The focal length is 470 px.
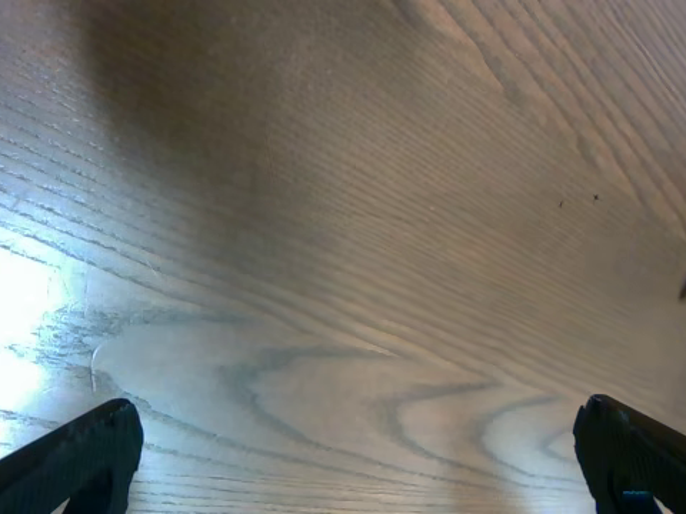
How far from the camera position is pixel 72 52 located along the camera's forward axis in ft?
0.625

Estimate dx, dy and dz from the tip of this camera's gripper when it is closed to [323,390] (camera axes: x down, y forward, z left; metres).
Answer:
(0.050, 0.197, 0.014)

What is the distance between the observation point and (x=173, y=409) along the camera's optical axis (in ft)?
0.831

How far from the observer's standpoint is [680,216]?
1.341 feet

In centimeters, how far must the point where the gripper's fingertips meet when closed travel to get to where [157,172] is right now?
16.7

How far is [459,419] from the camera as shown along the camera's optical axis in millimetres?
355

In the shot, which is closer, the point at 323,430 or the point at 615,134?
the point at 323,430

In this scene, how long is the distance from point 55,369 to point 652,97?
1.422 ft

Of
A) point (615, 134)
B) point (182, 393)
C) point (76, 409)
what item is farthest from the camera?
point (615, 134)

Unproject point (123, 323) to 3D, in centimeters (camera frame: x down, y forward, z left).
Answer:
(3.2, 22.9, 10.7)

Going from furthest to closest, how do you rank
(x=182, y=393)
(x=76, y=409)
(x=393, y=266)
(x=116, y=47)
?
(x=393, y=266) > (x=182, y=393) > (x=76, y=409) > (x=116, y=47)

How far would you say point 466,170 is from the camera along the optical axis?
0.956 feet

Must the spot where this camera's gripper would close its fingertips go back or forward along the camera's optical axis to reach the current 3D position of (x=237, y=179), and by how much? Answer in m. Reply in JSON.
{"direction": "forward", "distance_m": 0.138}

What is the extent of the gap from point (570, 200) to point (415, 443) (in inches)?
8.46

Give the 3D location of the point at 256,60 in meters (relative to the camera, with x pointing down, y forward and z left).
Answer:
(-0.093, 0.221, 0.041)

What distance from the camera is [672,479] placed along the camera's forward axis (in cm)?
6.6

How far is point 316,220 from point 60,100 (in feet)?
0.419

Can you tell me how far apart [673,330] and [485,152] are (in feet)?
1.093

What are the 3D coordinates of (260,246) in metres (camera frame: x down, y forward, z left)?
(-0.006, 0.248, 0.043)

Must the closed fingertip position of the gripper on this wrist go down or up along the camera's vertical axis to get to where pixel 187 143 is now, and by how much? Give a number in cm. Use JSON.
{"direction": "up", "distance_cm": 8.7}

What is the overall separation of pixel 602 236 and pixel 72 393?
1.239 ft

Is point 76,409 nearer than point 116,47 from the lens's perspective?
No

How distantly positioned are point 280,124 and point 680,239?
396 millimetres

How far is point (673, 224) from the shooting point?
408 mm

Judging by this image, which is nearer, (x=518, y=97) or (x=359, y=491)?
(x=518, y=97)

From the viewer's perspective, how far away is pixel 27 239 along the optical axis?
0.665 ft

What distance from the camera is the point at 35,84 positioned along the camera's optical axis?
0.189 meters
